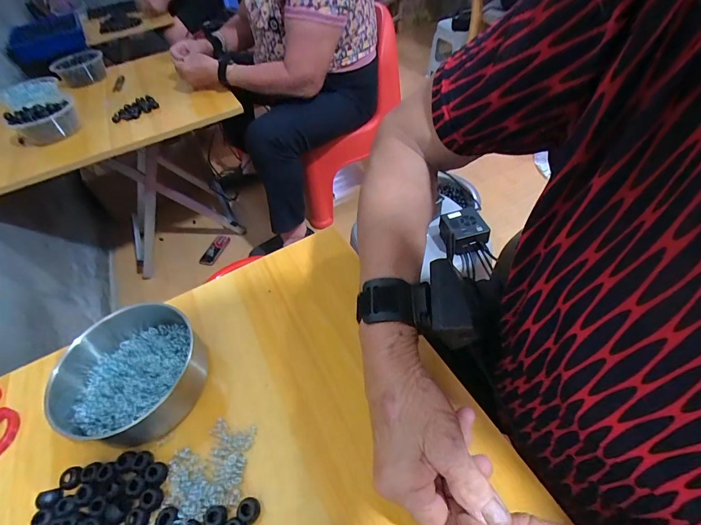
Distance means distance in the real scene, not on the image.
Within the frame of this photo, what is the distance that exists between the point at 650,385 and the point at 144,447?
0.403 meters

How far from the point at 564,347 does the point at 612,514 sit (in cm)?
14.5

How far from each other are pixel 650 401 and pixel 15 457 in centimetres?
53.8

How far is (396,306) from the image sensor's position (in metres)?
0.266

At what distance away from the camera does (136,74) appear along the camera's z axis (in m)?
1.091

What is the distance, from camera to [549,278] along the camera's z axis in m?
0.263

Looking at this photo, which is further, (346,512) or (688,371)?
(346,512)

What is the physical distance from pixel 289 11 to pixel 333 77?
18.6cm

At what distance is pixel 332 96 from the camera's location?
0.932m

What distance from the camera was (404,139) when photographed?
0.302m

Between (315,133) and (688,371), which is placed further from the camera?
(315,133)

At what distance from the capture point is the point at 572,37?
0.203 meters

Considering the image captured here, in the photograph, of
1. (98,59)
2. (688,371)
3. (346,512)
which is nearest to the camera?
(688,371)

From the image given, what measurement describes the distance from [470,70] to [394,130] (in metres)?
0.078

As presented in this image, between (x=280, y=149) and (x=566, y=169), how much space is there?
74.6 cm

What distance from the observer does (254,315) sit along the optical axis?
40.9 centimetres

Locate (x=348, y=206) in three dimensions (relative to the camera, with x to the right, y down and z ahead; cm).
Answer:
(-0.6, -22.8, 139.6)

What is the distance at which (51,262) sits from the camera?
3.038 feet

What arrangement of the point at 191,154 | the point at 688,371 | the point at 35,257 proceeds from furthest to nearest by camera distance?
the point at 191,154 > the point at 35,257 > the point at 688,371

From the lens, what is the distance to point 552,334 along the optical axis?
0.276 metres

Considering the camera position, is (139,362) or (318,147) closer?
(139,362)

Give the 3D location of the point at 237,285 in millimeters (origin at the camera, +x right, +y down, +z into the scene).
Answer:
(-144, 30, 439)

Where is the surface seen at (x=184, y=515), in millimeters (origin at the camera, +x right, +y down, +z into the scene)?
(-133, 203, 275)
